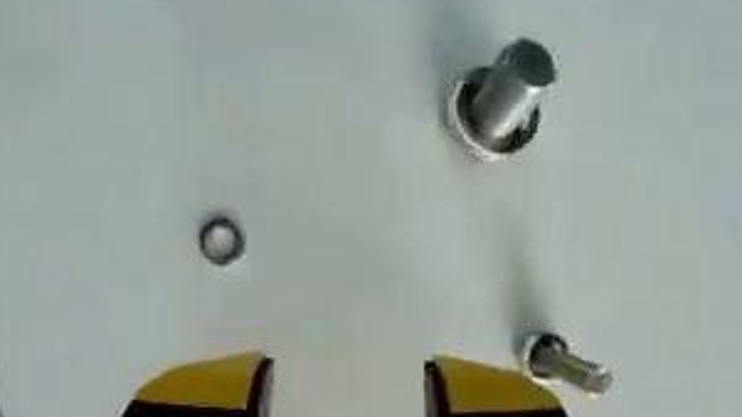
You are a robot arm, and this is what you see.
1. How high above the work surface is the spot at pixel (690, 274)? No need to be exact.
0cm
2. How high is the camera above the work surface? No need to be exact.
21cm
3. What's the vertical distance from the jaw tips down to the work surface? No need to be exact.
7cm
